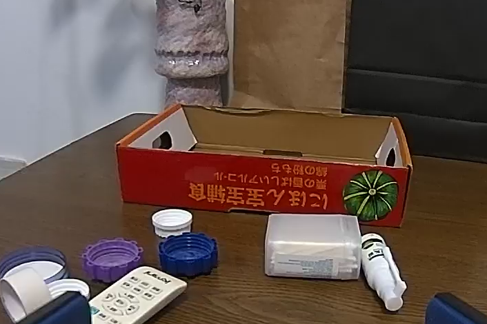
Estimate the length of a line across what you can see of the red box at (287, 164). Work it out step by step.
Physical span ≈ 32.0 cm
Opposite edges: (117, 152), (410, 173)
Apparent span = √((410 - 117)² + (173 - 152)²) = 294 px
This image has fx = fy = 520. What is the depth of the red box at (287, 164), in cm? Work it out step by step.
Depth = focal length · physical span / apparent span = 520 · 32.0 / 294 = 56.6 cm
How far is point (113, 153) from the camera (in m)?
0.751
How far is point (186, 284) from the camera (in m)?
0.430
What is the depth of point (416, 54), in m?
0.743
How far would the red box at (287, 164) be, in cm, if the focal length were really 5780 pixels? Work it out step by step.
Depth = focal length · physical span / apparent span = 5780 · 32.0 / 294 = 629.1 cm
